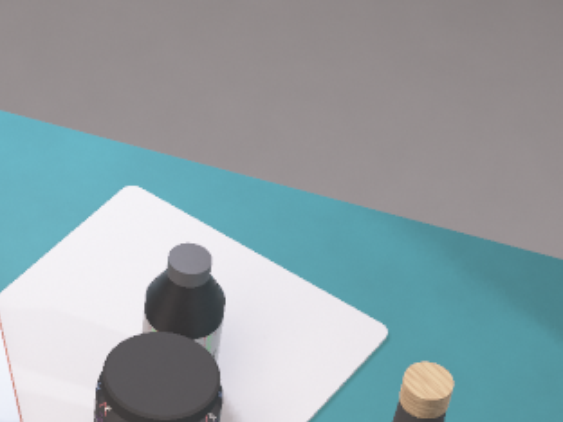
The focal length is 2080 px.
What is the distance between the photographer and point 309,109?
9.469 feet

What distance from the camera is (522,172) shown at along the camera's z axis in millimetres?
2842

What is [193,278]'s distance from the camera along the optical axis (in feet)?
4.628

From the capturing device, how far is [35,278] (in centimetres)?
156.5

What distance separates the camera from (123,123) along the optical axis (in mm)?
2820

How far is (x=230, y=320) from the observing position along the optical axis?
1557mm

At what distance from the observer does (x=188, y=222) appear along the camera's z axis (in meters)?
1.627

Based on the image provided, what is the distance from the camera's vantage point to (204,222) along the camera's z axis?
1.633m
